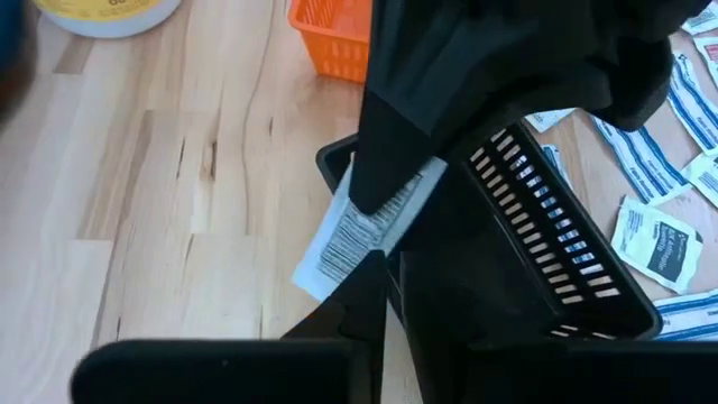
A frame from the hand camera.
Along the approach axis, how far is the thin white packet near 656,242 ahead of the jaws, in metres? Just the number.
0.124
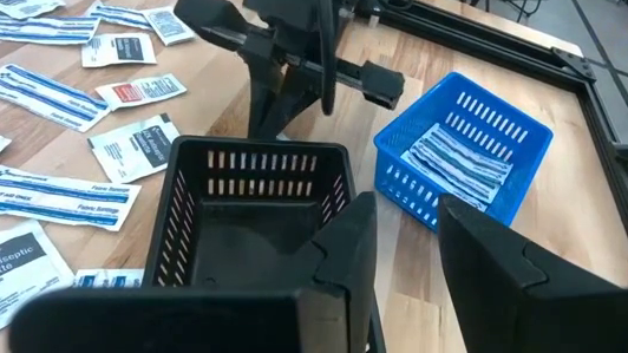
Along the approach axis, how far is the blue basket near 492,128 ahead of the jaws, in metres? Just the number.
0.272
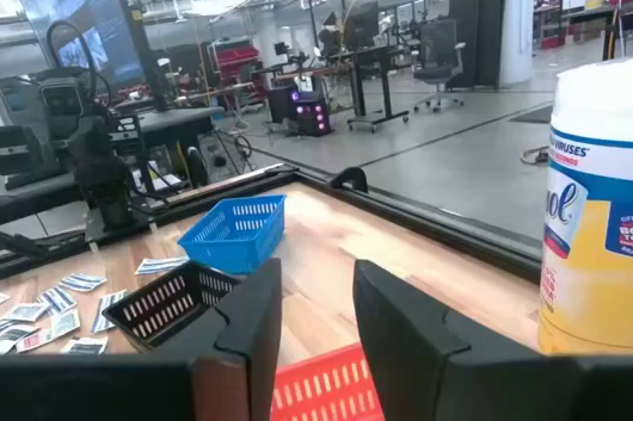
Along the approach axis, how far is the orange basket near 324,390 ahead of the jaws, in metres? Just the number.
0.106
